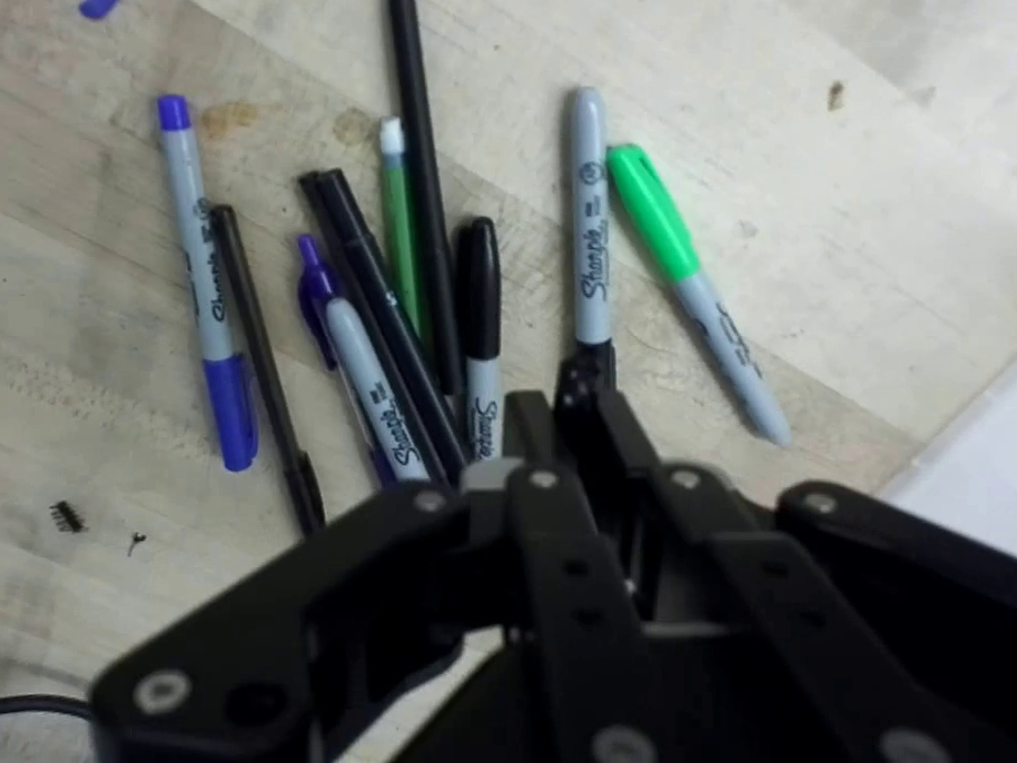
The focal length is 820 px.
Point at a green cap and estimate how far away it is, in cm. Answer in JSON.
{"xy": [642, 191], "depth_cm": 26.0}
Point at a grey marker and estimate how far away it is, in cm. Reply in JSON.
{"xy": [355, 353], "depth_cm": 27.7}
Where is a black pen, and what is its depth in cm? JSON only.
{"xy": [300, 481], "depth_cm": 31.6}
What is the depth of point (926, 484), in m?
0.328
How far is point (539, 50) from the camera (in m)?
0.251
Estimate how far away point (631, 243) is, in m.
0.280
